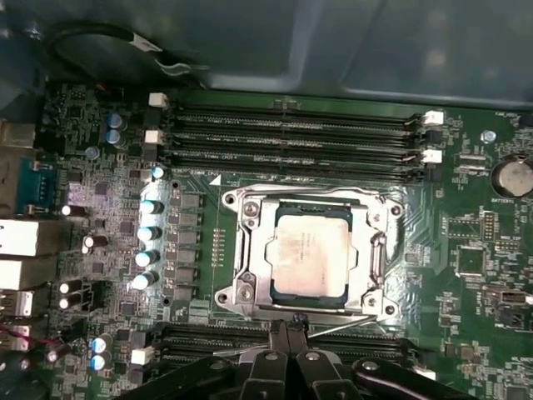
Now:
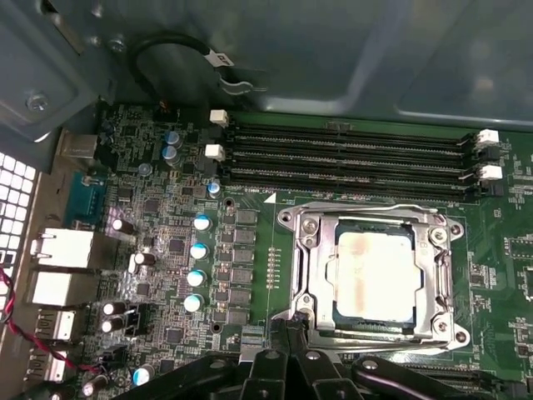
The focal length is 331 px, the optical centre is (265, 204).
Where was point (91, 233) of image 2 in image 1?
[36, 223]
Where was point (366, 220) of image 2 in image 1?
[306, 202]
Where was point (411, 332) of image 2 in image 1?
[343, 307]
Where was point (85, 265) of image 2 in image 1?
[33, 253]
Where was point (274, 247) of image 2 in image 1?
[219, 228]
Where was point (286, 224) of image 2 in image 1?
[230, 206]
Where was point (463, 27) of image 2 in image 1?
[387, 18]
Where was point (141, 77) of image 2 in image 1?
[70, 64]
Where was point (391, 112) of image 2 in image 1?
[338, 90]
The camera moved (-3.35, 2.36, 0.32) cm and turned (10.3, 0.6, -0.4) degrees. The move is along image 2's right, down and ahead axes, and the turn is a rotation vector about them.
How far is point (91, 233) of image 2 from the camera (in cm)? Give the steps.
Match in image 1: (36, 223)
Lens distortion: small
Corrected for the turn = (36, 223) rotated by (-10.3, -0.6, 0.4) degrees = (24, 283)
Disparity in x = 24 - 91 = -67 px
Pixels from centre = 24 - 265 = -241 px
Depth = (focal length · move right - pixels from centre · move ahead) / disparity = (331 · (-3.35) - (-241) · 0.32) / (-67) = (-1108.85 - (-77.12)) / (-67) = -1031.73 / (-67) = 15.4 cm
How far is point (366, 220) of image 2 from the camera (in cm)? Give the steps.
Match in image 1: (306, 202)
Lens distortion: small
Corrected for the turn = (306, 202) rotated by (-10.3, -0.6, 0.4) degrees = (303, 262)
Disparity in x = 303 - 366 = -63 px
Pixels from centre = 303 - 265 = 38 px
Depth = (focal length · move right - pixels from centre · move ahead) / disparity = (331 · (-3.35) - 38 · 0.32) / (-63) = (-1108.85 - 12.16) / (-63) = -1121.01 / (-63) = 17.8 cm
